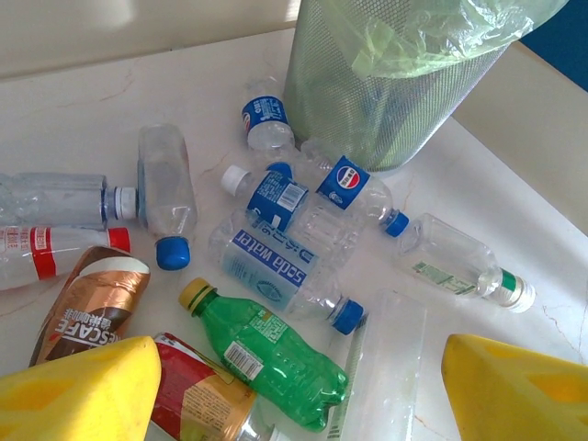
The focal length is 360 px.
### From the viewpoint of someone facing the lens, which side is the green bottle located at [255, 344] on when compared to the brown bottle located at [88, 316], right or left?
Left.

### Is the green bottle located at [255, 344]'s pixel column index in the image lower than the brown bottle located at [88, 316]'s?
No.

